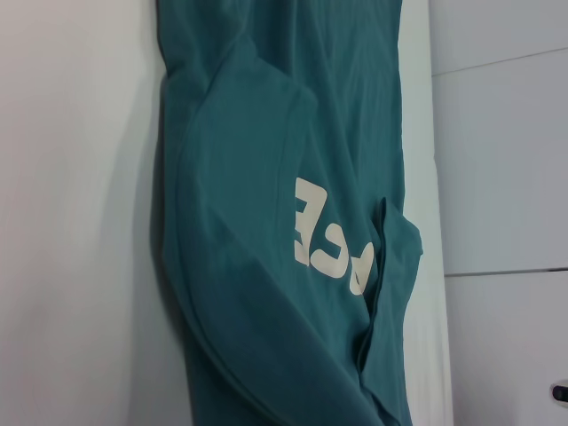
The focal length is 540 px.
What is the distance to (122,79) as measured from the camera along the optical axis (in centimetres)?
20.4

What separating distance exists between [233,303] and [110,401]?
0.060 meters

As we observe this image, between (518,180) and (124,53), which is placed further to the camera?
(518,180)

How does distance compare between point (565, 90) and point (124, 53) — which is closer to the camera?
point (124, 53)

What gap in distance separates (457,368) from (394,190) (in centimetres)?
44.1

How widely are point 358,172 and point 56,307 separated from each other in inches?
12.93

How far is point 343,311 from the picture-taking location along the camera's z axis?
1.268 ft

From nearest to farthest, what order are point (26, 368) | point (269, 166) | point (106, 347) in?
point (26, 368), point (106, 347), point (269, 166)

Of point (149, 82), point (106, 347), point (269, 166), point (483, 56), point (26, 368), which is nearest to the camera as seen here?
point (26, 368)

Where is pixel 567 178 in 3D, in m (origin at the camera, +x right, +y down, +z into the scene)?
(0.464, -0.061, 0.876)

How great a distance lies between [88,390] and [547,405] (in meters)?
0.820

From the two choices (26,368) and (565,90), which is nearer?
(26,368)

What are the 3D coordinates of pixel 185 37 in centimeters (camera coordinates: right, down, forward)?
(-3.7, -7.1, 21.6)

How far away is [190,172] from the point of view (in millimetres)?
206

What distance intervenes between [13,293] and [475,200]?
0.883m

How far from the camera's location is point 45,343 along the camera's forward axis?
0.160 meters

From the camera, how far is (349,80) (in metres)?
0.477

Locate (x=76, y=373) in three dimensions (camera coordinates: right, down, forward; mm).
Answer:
(-62, 49, 169)

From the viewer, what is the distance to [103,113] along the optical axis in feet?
0.630

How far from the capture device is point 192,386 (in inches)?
8.88

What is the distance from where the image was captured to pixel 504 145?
3.059 ft

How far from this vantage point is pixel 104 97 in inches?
7.61

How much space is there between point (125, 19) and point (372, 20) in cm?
43.4
